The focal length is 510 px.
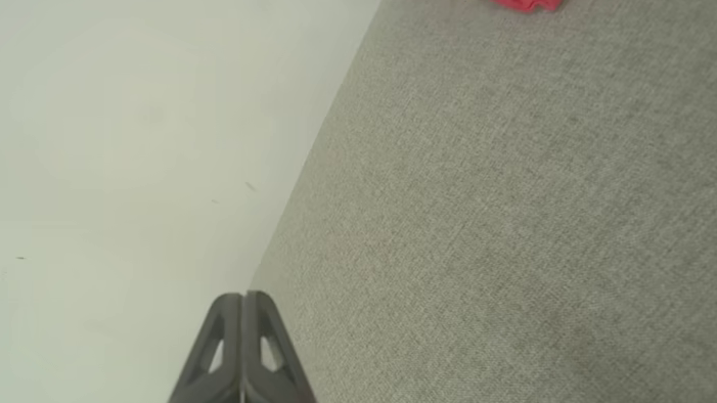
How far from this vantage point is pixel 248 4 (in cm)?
54.4

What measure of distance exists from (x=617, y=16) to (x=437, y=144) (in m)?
0.099

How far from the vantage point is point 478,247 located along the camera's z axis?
230mm

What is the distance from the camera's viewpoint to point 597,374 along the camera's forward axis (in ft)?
0.537

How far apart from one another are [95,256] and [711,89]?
1.888 feet

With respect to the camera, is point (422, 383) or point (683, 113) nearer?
point (683, 113)

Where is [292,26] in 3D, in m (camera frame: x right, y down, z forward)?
(-0.072, -0.182, 0.562)

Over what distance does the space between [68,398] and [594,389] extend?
2.111ft

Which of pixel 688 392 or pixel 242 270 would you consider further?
pixel 242 270

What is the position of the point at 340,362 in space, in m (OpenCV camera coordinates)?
(-0.010, 0.094, 0.288)

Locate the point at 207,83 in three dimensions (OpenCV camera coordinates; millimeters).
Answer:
(-165, -129, 556)

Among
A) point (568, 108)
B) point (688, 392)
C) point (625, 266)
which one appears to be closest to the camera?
point (688, 392)

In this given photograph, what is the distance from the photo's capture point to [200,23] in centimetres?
53.7

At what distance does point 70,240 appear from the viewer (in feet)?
1.793

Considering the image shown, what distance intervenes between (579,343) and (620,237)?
0.118ft

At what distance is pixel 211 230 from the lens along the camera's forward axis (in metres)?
0.610

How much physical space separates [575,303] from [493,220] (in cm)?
5.6

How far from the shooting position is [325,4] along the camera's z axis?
1.852ft

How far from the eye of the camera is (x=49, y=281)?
545mm

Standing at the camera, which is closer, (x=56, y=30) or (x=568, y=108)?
(x=568, y=108)

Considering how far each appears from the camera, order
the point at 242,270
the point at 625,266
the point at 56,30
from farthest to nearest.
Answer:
the point at 242,270
the point at 56,30
the point at 625,266

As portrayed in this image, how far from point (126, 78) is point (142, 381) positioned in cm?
38.6

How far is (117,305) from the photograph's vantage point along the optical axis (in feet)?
1.898
